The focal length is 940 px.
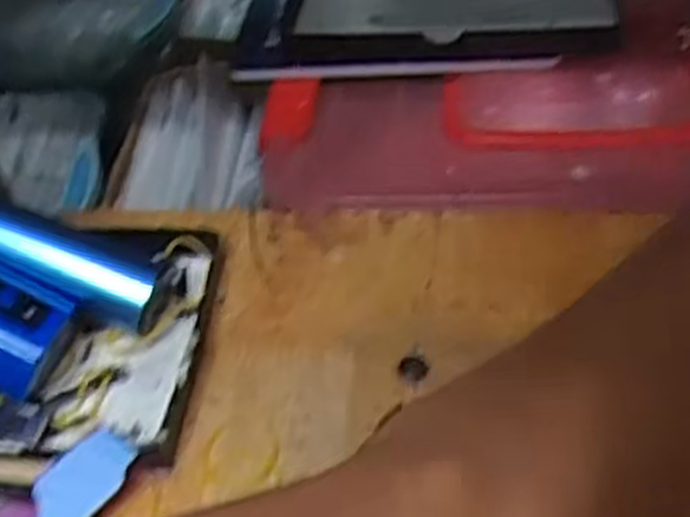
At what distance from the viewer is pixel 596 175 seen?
17.67 inches

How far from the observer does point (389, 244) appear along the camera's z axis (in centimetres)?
37.9

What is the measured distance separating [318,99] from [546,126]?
118 millimetres

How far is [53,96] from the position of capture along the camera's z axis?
24.42 inches

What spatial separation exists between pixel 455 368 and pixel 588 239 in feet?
0.260

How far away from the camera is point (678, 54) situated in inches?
19.06

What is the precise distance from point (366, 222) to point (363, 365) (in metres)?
0.069

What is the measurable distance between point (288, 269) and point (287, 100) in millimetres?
140

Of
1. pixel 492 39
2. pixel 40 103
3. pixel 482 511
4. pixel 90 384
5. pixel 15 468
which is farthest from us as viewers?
pixel 40 103

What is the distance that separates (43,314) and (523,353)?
0.539ft

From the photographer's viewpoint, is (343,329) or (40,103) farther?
(40,103)

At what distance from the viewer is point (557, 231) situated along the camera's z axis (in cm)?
37.0

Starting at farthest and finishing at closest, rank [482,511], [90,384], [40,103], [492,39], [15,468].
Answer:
[40,103], [492,39], [90,384], [15,468], [482,511]

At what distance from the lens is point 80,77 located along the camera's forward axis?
0.620 meters

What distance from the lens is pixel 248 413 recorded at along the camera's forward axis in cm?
33.1

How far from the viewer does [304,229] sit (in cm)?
38.8

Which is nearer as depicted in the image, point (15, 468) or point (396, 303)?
point (15, 468)

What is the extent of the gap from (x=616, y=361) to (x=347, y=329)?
121mm

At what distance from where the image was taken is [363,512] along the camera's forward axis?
0.202 meters

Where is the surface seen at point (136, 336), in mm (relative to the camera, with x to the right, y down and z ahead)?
(-78, 30, 350)

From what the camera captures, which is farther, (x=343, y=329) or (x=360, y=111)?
(x=360, y=111)

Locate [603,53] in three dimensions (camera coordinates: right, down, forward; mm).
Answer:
(129, -103, 477)

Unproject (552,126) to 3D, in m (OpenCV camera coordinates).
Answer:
(0.101, -0.064, 0.463)
